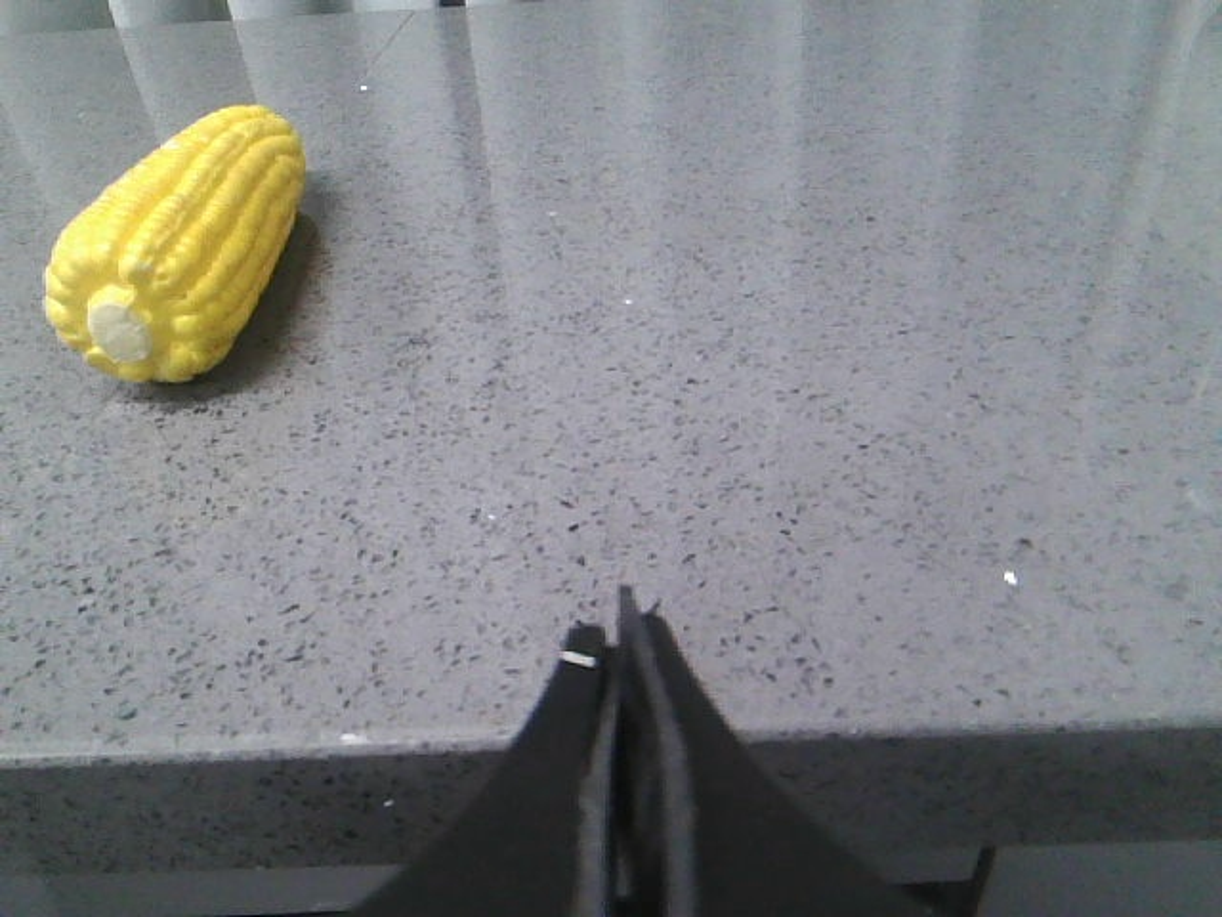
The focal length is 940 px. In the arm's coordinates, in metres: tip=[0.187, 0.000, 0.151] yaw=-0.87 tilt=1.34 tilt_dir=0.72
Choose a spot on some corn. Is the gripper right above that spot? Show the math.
Corn: at (159, 272)
Spot straight below the gripper: (659, 907)
Error right in the picture ≈ -0.118 m
Error up in the picture ≈ 0.148 m
Picture right, in the arm's axes = (cos(yaw), sin(yaw)) = (cos(-0.87), sin(-0.87)) = (0.645, -0.764)
Picture up, in the arm's axes = (-sin(yaw), cos(yaw)) = (0.764, 0.645)
Move = error right × picture right + error up × picture up = -0.118 × (0.645, -0.764) + 0.148 × (0.764, 0.645) = (0.037, 0.186) m
New position = tip + move = (0.187, 0.000) + (0.037, 0.186) = (0.224, 0.186) m
Distance to move = √(0.037² + 0.186²) = 0.190 m
Lined up (within 0.02 m)? 0.190 ≥ 0.02, so no
